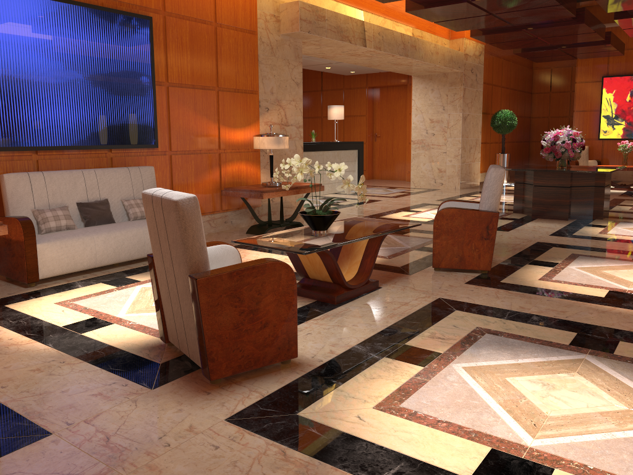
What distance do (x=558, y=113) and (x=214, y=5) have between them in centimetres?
1442

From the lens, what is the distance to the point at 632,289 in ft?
14.6

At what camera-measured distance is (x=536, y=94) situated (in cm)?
1831

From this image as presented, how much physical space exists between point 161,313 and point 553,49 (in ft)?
41.7

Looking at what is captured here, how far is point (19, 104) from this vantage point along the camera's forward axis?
504cm

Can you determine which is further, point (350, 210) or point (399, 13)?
point (399, 13)

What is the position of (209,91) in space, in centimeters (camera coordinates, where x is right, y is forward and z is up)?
(-135, 695, 157)

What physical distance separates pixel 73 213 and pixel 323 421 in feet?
12.5

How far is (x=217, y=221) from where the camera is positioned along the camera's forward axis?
7.30m

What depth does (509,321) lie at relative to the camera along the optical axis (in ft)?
12.1

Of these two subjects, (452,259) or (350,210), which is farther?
(350,210)

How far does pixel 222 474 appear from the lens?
2.02 m

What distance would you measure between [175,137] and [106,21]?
4.88 feet

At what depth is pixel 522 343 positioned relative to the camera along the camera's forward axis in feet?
10.8

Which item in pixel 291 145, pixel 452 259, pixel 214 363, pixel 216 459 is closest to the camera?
pixel 216 459

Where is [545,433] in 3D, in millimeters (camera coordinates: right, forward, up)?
(958, 2291, -910)

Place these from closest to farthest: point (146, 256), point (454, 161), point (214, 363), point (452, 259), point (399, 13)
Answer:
1. point (214, 363)
2. point (452, 259)
3. point (146, 256)
4. point (399, 13)
5. point (454, 161)

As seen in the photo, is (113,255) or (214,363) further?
(113,255)

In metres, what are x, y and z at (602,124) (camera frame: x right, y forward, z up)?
(7.96, 15.25, 2.53)

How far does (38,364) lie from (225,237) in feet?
12.8

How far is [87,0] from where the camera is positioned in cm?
555

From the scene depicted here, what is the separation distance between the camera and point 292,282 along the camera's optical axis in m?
2.91

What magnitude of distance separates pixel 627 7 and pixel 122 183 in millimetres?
8277
